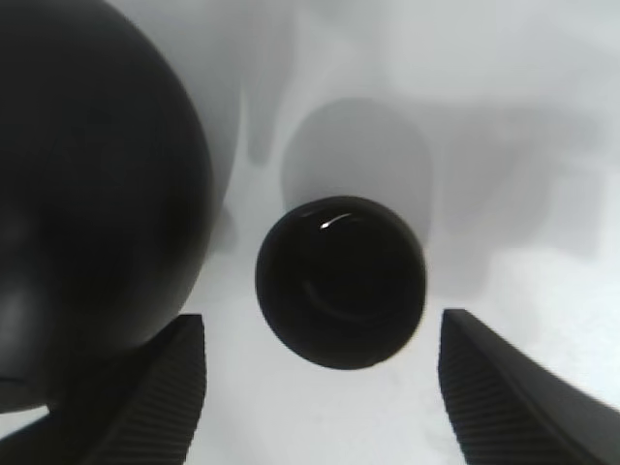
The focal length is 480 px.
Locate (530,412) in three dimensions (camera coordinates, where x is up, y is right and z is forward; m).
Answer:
(-0.030, 0.033, 0.074)

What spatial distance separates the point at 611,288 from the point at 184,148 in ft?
0.424

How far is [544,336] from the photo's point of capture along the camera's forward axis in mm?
151

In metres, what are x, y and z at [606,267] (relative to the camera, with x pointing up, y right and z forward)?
(-0.015, 0.086, 0.142)

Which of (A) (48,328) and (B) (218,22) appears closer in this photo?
(A) (48,328)

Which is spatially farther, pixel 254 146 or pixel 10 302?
pixel 254 146

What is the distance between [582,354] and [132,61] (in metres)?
0.154

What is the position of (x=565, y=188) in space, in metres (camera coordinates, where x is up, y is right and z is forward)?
(0.008, 0.074, 0.142)

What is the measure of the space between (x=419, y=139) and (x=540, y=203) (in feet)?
0.131

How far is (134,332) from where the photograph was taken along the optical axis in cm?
13.5

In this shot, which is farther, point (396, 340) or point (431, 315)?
point (431, 315)

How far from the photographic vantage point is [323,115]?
160 millimetres

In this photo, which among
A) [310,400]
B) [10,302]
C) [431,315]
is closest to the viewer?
[10,302]

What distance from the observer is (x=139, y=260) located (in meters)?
0.125

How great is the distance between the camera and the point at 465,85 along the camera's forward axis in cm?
14.5

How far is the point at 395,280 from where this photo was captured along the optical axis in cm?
14.9

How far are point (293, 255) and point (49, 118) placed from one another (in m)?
0.076

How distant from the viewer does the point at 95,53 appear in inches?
4.70

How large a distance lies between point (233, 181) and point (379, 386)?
0.089 m

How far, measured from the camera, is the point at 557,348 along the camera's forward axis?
0.493ft

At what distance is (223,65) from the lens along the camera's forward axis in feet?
0.552

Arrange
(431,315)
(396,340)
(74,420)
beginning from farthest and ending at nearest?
(431,315)
(396,340)
(74,420)

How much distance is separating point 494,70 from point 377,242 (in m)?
0.061
